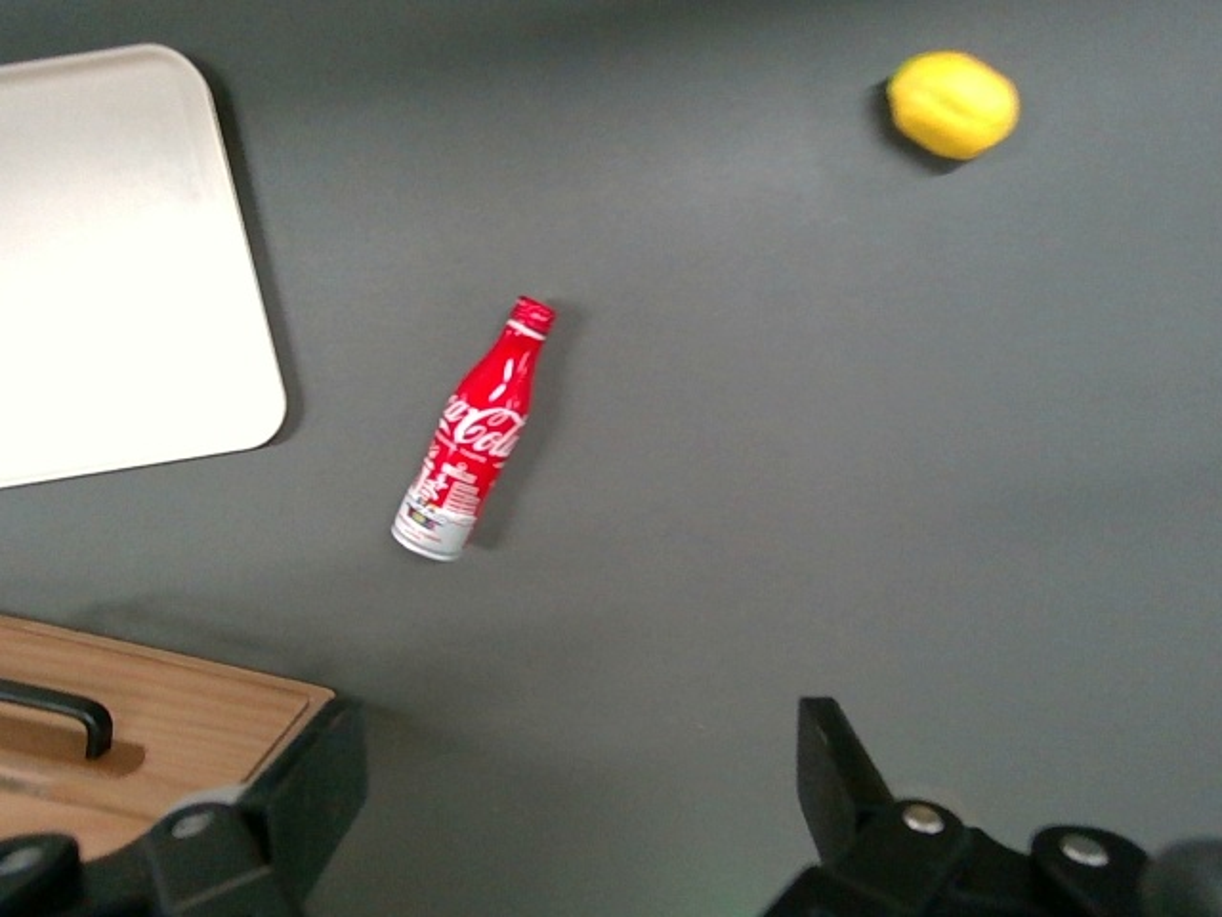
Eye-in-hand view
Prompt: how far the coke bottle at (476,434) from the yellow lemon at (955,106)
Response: 36.7 cm

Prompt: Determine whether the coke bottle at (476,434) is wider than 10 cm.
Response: nope

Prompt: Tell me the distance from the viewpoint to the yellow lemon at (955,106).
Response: 45.6 cm

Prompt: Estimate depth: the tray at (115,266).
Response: 50.4 cm

